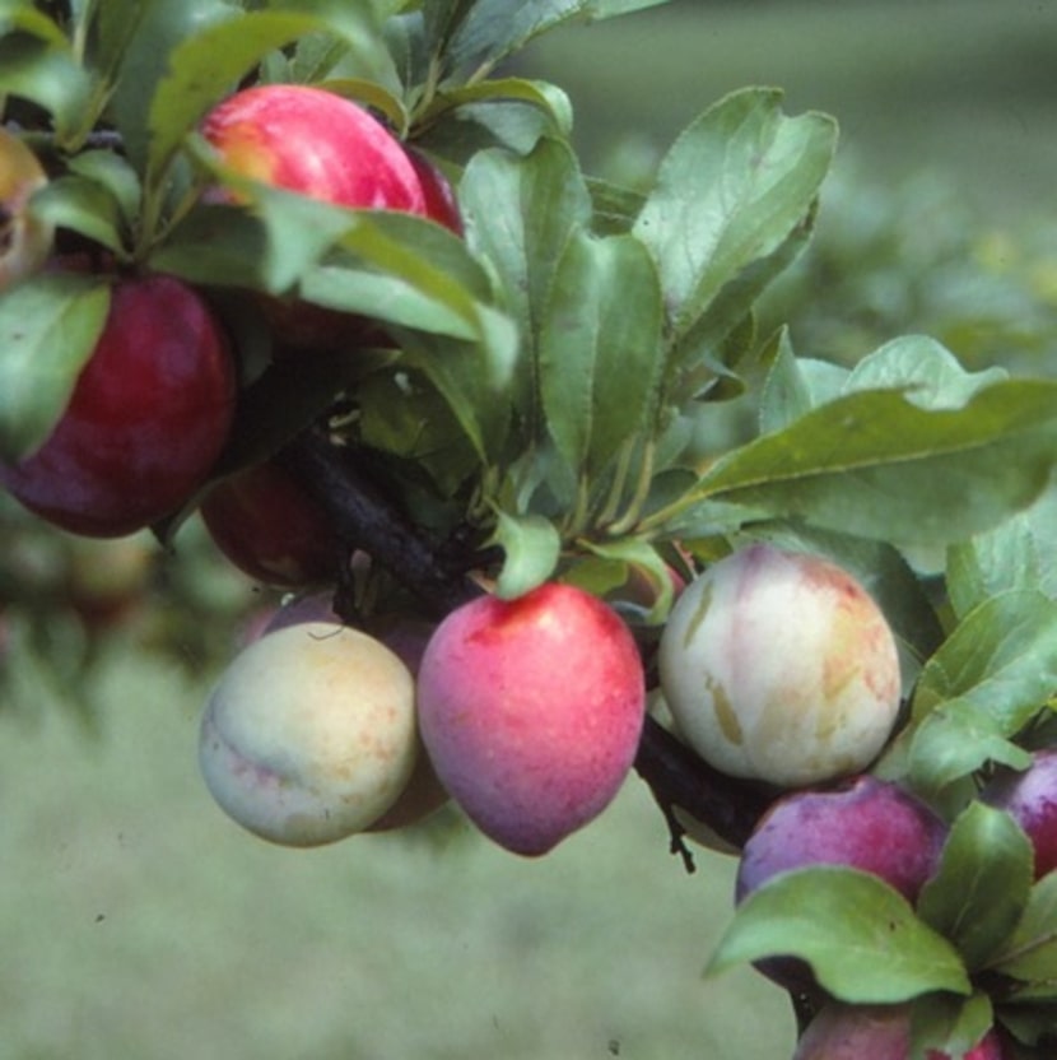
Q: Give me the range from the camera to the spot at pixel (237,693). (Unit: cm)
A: Depth: 58.0 centimeters.
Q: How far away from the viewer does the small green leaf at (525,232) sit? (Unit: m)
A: Roughly 0.567 meters.
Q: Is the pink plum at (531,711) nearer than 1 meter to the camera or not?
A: Yes
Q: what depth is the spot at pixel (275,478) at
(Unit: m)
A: 0.594 meters or so.
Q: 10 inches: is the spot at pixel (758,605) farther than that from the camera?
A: Yes
